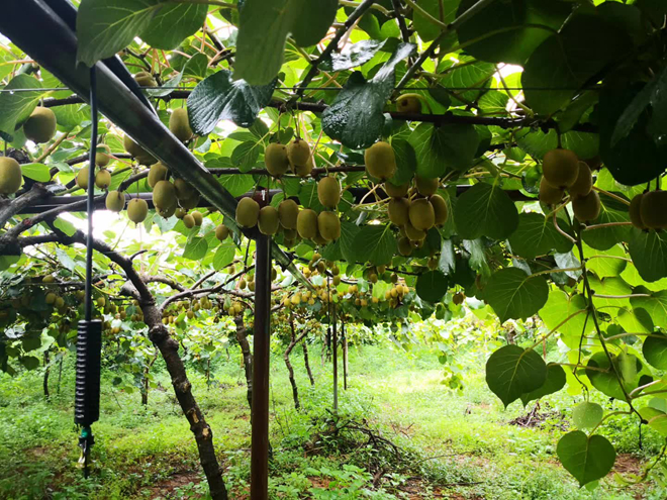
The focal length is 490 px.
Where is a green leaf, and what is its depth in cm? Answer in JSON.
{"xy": [363, 104], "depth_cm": 63.8}
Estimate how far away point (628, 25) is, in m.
0.59
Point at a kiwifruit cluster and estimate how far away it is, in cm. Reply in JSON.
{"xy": [570, 182], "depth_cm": 72.2}
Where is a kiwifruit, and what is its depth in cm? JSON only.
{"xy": [561, 168], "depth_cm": 71.7}
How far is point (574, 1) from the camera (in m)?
0.58
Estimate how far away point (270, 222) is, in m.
1.04
